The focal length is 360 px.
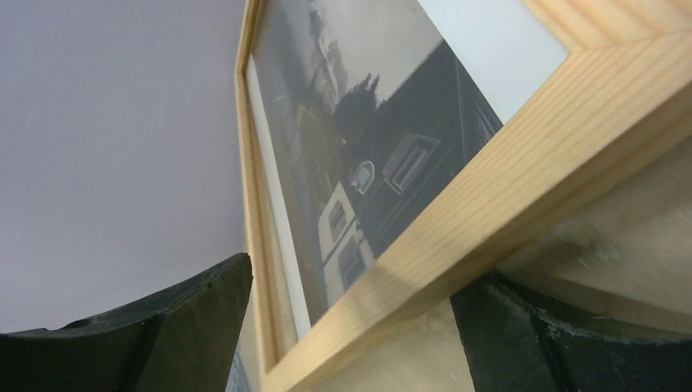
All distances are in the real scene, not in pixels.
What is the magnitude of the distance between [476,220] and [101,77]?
1.742ft

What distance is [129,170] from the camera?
48.9 cm

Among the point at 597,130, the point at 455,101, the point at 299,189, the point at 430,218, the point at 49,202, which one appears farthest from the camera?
the point at 49,202

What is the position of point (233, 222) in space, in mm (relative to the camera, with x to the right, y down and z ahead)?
(-190, 34, 567)

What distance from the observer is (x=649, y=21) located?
69 mm

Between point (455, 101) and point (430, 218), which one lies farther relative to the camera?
point (455, 101)

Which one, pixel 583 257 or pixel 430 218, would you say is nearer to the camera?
pixel 583 257

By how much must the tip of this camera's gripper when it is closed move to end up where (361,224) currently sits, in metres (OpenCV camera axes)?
(0.007, -0.012, 0.061)

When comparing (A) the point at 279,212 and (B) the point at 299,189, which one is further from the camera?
(A) the point at 279,212

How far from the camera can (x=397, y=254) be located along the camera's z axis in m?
0.138

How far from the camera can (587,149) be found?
0.077 m

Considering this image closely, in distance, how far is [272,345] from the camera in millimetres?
302

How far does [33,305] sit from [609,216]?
25.16 inches

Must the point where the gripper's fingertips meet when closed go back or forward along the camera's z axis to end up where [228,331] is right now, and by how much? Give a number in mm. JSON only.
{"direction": "back", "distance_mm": 27}

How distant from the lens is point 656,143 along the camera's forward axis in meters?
0.078

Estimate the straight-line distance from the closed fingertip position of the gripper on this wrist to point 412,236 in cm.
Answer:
3.2

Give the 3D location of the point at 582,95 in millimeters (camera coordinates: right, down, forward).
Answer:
(52, -24, 79)

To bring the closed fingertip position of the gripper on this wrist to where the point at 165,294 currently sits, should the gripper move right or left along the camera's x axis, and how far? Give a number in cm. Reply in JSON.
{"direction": "left", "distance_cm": 5.0}

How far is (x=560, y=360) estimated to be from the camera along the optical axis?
0.069 metres

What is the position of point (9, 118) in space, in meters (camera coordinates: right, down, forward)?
(-0.414, -0.100, 0.423)

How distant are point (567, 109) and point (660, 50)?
1.9 cm

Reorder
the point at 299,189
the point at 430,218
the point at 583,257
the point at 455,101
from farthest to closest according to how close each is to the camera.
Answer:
the point at 299,189 > the point at 455,101 > the point at 430,218 > the point at 583,257

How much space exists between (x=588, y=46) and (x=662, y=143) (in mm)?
27

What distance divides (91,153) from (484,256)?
0.532m

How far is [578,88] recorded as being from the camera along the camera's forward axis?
0.080 meters

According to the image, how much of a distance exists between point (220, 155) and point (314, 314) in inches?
13.93

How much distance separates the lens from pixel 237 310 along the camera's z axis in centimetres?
13.0
